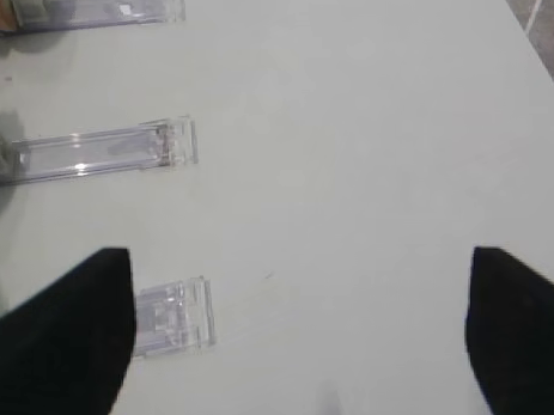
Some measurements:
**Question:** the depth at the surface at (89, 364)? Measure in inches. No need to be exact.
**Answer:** Roughly 4in.

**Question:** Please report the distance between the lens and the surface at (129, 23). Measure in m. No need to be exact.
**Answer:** Roughly 0.43m.

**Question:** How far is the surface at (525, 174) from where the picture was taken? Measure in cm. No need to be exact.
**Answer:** Roughly 36cm.

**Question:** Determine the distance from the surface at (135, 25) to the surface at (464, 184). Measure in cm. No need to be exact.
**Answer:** Roughly 26cm.

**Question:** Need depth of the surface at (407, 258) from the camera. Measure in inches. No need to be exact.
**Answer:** Roughly 13in.

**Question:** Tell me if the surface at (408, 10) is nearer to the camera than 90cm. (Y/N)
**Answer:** Y.

